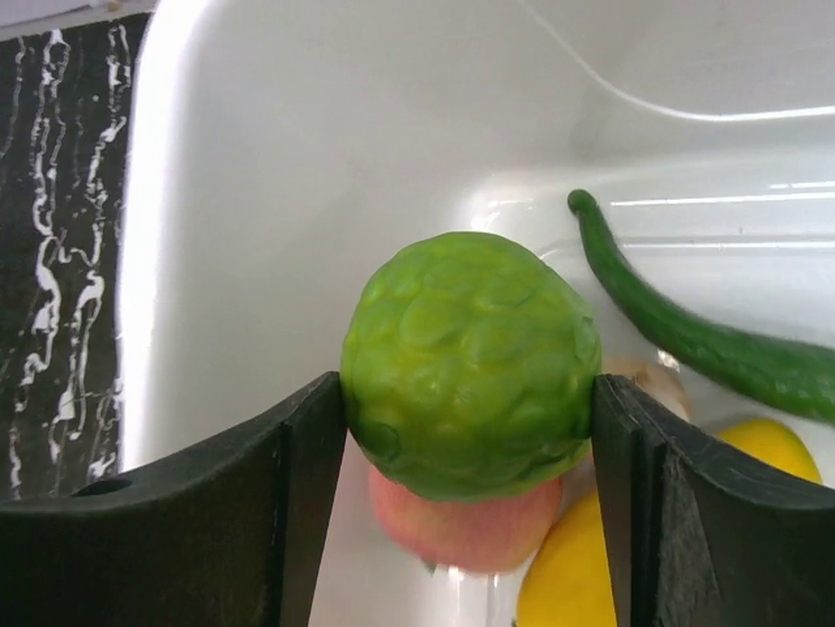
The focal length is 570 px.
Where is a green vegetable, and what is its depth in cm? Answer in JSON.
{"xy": [472, 346], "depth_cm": 12.4}
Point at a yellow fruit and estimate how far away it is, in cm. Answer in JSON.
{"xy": [761, 436], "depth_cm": 19.1}
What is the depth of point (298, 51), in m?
0.154
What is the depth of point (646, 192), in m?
0.238
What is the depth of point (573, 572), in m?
0.191
